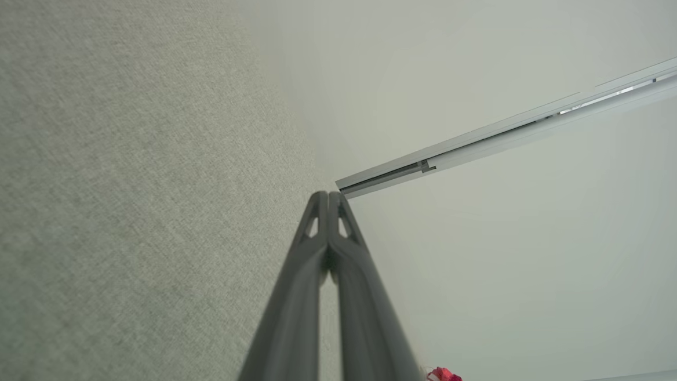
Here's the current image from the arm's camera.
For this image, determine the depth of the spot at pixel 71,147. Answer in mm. 129 millimeters
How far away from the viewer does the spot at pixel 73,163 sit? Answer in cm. 12.8 centimeters
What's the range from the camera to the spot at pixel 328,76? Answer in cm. 64.8 centimeters
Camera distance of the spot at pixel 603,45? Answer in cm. 52.7 centimeters
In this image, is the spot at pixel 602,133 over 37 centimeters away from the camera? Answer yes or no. yes
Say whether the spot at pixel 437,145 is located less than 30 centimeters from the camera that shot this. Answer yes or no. no
